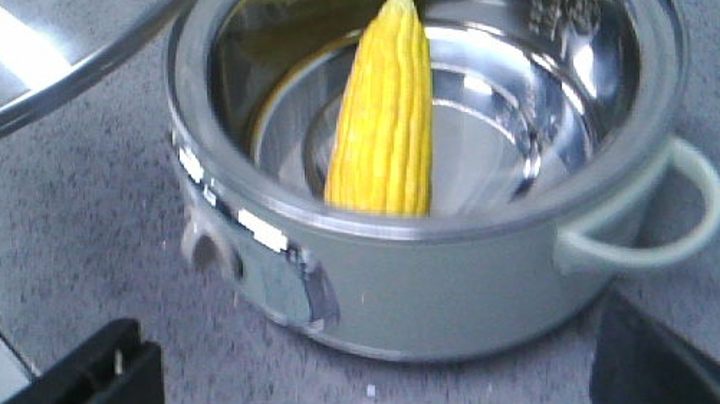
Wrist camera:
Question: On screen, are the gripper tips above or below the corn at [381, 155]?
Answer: Below.

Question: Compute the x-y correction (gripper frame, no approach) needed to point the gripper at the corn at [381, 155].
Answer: 6 millimetres to the right; 41 millimetres down.

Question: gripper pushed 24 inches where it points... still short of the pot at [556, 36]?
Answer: No.

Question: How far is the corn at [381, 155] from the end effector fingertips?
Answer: 226 millimetres.

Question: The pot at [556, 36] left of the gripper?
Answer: No.

